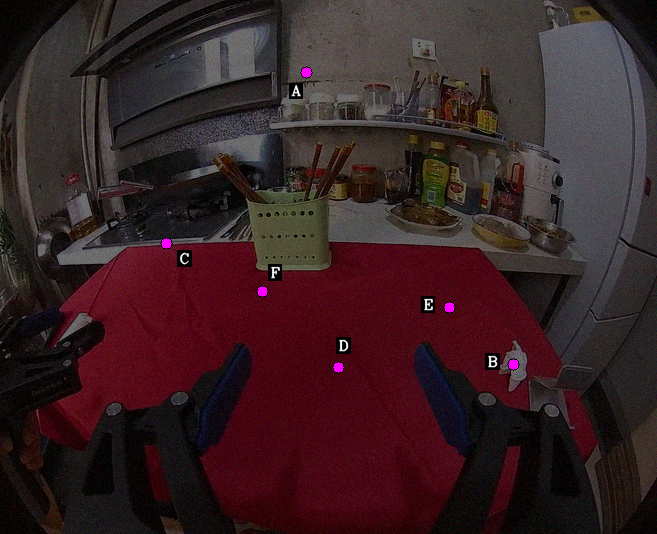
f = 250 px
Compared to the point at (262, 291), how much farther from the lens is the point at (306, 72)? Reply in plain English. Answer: I'd say 269 millimeters.
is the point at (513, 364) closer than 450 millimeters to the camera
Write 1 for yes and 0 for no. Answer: 1
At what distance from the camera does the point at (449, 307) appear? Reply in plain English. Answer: 363 millimeters.
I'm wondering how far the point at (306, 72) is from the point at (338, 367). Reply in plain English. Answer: I'd say 939 millimeters.
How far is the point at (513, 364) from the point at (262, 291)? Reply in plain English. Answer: approx 383 millimeters
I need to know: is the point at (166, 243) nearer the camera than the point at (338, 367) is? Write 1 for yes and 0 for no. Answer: 0
